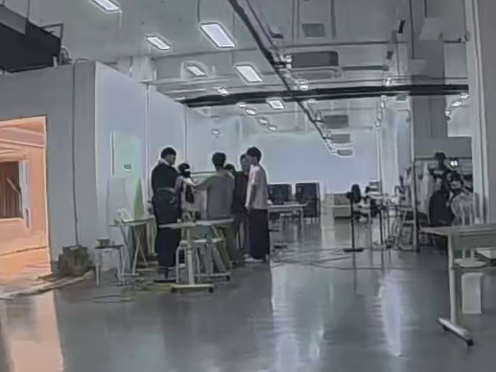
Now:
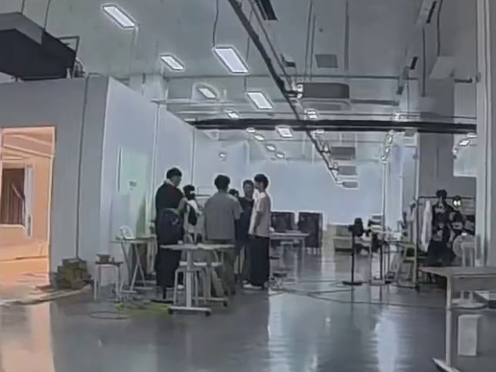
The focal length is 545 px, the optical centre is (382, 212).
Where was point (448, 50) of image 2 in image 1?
[436, 11]
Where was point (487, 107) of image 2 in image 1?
[478, 66]
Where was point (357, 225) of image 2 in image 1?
[354, 192]
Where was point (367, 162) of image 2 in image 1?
[361, 129]
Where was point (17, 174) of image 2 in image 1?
[11, 167]
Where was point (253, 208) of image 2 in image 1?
[249, 182]
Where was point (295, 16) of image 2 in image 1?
out of view
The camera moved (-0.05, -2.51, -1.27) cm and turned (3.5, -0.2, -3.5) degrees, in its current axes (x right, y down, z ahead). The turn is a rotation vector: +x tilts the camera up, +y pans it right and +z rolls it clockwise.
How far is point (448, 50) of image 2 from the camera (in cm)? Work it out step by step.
Match in image 1: (436, 11)
Lens distortion: too large to triangulate
Depth ≈ 749.3 cm
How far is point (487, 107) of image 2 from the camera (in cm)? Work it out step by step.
Match in image 1: (478, 66)
Lens distortion: too large to triangulate
Depth ≈ 635.0 cm
